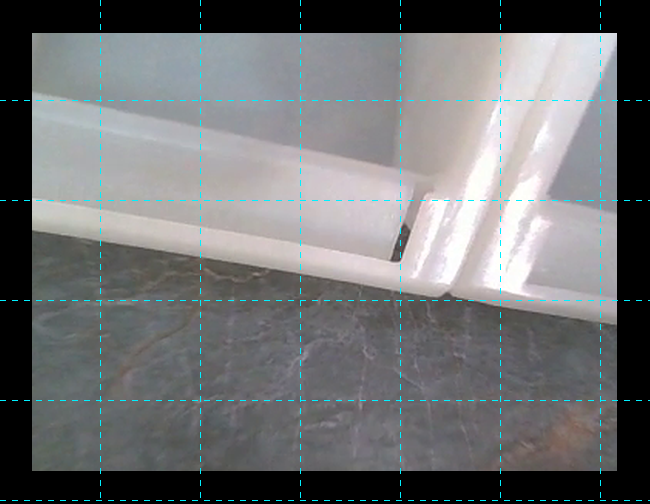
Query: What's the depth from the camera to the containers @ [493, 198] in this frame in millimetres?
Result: Close to 128 millimeters.
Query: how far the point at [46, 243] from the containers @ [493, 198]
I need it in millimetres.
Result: Estimated: 111 millimeters.
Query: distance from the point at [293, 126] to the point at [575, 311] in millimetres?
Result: Best guess: 93 millimeters.
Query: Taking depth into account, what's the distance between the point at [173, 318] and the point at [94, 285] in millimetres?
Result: Straight line: 21 millimeters.
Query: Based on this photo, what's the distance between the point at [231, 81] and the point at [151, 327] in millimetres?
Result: Around 73 millimeters.
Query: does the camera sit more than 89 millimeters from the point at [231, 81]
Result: Yes
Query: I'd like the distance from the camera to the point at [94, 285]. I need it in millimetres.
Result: Depth: 157 millimeters.
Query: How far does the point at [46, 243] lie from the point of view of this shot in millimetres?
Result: Its depth is about 158 millimeters.
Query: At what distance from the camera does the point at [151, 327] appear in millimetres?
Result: The camera is 157 millimeters from the point at [151, 327].
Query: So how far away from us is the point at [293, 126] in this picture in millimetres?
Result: It's about 179 millimeters away.
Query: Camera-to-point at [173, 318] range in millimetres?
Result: About 158 millimeters from the camera.
